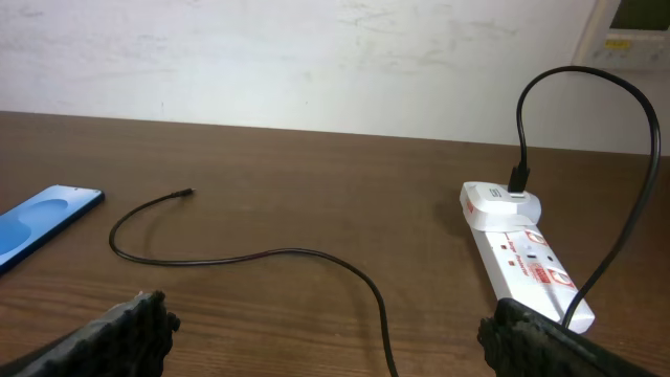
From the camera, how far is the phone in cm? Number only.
35.9
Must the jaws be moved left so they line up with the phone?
Yes
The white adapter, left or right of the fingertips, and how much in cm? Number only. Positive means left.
-17.2
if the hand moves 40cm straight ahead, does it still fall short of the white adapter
No
